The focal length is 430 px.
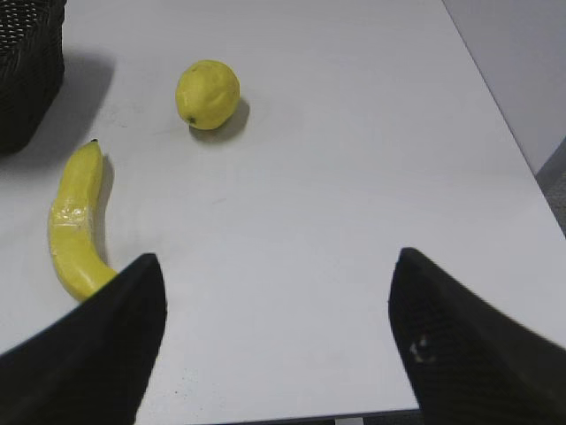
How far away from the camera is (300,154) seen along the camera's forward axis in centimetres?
42.3

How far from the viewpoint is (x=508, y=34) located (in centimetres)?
43.5

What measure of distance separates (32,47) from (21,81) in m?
0.033

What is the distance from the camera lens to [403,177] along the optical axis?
1.319ft

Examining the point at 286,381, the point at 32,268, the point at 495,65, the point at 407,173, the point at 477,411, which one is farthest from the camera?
the point at 495,65

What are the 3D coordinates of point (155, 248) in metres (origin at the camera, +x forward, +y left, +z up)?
(0.365, 0.109, -0.043)

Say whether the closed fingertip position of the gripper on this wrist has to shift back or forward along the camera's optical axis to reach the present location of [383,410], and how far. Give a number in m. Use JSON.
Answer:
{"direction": "forward", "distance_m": 0.166}

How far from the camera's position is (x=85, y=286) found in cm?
31.8

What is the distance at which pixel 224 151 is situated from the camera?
1.403 ft

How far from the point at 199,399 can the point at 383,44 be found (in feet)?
1.416

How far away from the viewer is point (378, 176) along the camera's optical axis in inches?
15.89

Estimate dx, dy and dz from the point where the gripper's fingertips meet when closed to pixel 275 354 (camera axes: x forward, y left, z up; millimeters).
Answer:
(188, 6, -87)

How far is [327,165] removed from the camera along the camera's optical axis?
0.414 m

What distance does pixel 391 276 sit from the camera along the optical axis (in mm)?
342

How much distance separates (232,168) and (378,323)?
7.62 inches

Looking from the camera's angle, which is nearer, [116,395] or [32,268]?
[116,395]

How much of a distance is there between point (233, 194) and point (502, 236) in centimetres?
23.3

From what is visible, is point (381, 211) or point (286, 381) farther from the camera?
point (381, 211)

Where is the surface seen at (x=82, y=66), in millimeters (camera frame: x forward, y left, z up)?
(517, 239, 153)

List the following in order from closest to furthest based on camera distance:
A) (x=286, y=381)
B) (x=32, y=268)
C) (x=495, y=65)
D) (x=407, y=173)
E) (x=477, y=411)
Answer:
(x=477, y=411) → (x=286, y=381) → (x=32, y=268) → (x=407, y=173) → (x=495, y=65)

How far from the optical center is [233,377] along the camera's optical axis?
0.988 ft

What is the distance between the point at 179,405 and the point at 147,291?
0.738 ft

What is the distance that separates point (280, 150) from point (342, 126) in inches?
2.78

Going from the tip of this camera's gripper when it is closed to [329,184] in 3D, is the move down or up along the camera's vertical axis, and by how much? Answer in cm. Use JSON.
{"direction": "up", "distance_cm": 3.6}

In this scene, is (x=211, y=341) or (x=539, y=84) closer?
(x=211, y=341)

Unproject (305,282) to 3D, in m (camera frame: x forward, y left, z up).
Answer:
(0.341, -0.016, -0.068)

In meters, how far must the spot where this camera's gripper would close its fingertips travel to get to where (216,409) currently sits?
0.210
